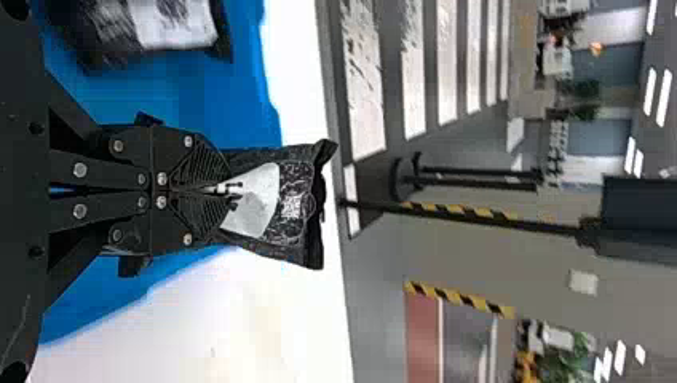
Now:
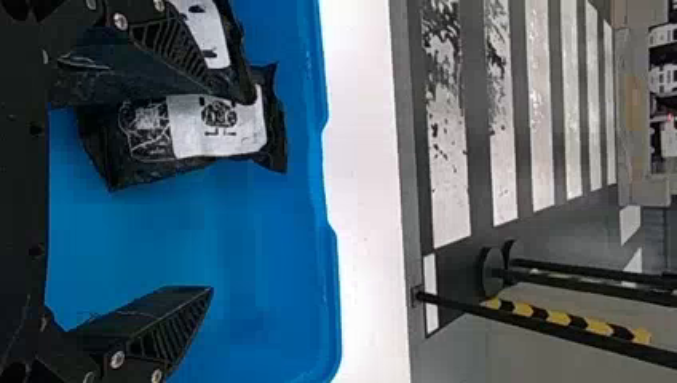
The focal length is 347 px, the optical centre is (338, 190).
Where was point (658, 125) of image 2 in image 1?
[542, 44]
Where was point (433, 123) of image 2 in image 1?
[348, 38]
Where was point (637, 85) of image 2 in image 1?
[529, 5]
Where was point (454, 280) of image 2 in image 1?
[371, 186]
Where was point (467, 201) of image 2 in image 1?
[381, 117]
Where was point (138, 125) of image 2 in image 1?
[101, 11]
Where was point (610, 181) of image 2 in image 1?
[503, 97]
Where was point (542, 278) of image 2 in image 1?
[445, 180]
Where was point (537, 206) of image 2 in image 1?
[442, 121]
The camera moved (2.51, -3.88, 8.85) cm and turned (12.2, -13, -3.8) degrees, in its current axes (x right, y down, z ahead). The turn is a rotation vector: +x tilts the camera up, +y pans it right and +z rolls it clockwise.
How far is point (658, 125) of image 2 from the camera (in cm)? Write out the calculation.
In image 1: (542, 44)
Lens distortion: small
With the camera's turn undone = (542, 44) rotated by (-12.2, 13, 3.8) degrees = (656, 125)
Parallax in x = 656 - 658 = -2 px, too small to triangulate
Estimated depth ≈ 671.9 cm
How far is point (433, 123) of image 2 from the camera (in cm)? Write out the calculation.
In image 1: (348, 38)
Lens distortion: small
With the camera's turn undone = (348, 38) rotated by (-12.2, 13, 3.8) degrees = (433, 120)
Parallax in y = 120 - 123 = -3 px, too small to triangulate
Estimated depth ≈ 183.8 cm
